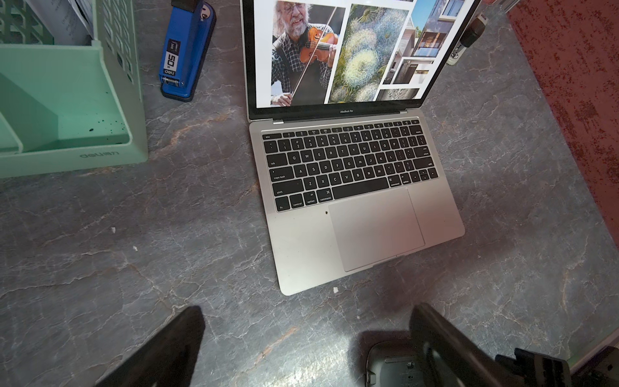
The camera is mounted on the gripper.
how far left or right do the fingers have to go to be in line with the green file organiser at pixel (72,109)
Measure in cm.

left by 25.6

Compute the x-y correction (tool frame, no approach) needed to point the gripper at the laptop at pixel (345,63). Measure in cm.

right by 4.9, then up by 10.0

Can you tell me the distance from the gripper's fingers to the blue stapler at pixel (192,18) (cm)? Number only.

33.1

Report the green file organiser at pixel (72,109)'s offset above or below the gripper's aim line in the gripper's own frame. Measure in cm.

up by 5.7

Work out how far the green file organiser at pixel (72,109) is from the camera's viewpoint. Measure in cm. Number only.

23.6

find the forward offset of the laptop at pixel (345,63) from the fingertips along the gripper's pointing direction
Measure in cm. Number only.

25.7

